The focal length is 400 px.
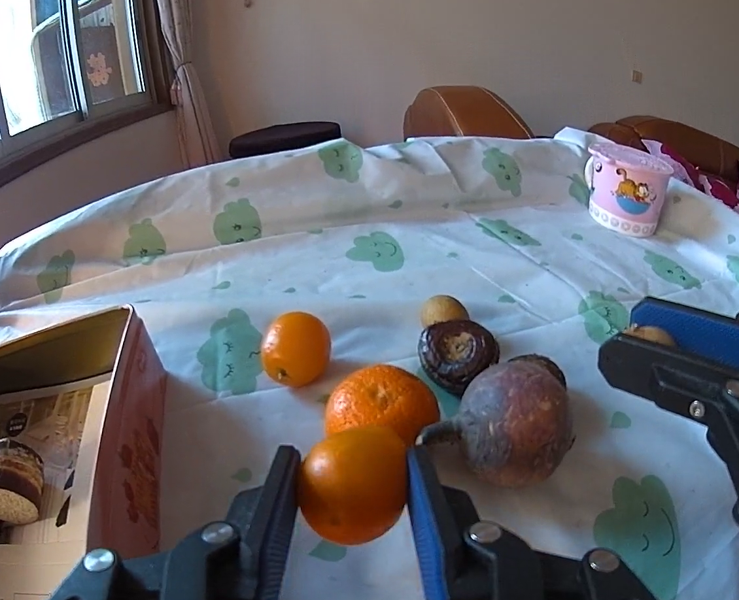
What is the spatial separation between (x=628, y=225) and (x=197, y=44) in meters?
2.489

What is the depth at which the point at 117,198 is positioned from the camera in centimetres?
34.2

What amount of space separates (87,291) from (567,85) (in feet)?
9.063

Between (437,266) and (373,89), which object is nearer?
(437,266)

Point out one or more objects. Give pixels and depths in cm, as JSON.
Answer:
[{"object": "large reddish-brown stemmed fruit", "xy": [513, 426], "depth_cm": 12.2}, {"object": "small tan fruit", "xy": [445, 308], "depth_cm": 21.6}, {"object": "bumpy mandarin", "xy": [381, 402], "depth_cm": 14.4}, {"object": "dark wrinkled fruit", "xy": [458, 347], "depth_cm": 18.9}, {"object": "open pink tin", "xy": [127, 406], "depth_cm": 14.1}, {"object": "smooth orange", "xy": [353, 487], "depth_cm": 9.7}]

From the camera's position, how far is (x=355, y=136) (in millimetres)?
2351

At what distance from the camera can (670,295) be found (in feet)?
0.880

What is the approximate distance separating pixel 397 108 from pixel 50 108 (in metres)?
1.881

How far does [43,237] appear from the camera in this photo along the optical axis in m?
0.307

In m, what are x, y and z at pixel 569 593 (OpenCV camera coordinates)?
(0.041, 0.055, 0.055)

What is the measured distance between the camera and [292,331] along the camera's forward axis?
19.1 cm

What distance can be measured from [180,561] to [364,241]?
0.299 metres

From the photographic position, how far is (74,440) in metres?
0.163

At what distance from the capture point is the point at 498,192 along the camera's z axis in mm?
404

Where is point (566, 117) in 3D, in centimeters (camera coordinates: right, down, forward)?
(129.1, -124.5, 221.7)

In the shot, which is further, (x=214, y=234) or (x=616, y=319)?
(x=214, y=234)

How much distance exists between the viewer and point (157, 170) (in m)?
1.802
